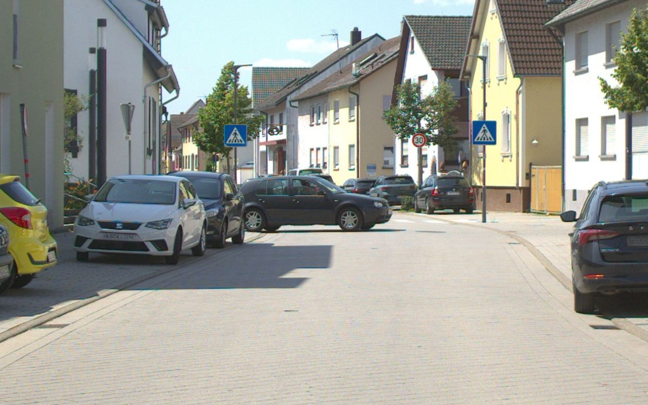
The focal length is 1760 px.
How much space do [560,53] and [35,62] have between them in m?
34.0

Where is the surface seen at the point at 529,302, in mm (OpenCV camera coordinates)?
(2488, 1199, 21179)

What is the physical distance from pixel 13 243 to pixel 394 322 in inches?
172

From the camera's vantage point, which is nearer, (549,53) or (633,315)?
(633,315)

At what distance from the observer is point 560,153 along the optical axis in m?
65.7

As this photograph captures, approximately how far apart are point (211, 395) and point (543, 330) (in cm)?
625

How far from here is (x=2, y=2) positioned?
108 feet

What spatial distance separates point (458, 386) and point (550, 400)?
3.07 ft

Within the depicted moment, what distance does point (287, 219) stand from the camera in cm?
4427

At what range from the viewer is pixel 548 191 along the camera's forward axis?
65.3 m

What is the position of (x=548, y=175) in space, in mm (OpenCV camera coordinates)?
(8377, -1000, 65309)

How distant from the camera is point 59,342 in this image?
626 inches

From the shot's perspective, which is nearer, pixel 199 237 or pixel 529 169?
pixel 199 237

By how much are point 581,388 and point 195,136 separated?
46.3 meters

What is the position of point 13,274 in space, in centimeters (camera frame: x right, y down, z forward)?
(-340, 78, 1931)

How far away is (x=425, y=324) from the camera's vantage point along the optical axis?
58.2 feet

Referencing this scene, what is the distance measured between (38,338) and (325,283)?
797 cm

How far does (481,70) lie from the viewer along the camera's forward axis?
72910 millimetres

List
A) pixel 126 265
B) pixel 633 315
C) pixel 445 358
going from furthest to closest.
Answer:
pixel 126 265 > pixel 633 315 > pixel 445 358

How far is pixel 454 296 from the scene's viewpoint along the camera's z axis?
21.5 meters

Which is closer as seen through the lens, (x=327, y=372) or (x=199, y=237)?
(x=327, y=372)

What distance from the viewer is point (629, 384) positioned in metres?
12.8

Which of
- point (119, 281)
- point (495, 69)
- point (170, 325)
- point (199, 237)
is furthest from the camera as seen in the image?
point (495, 69)
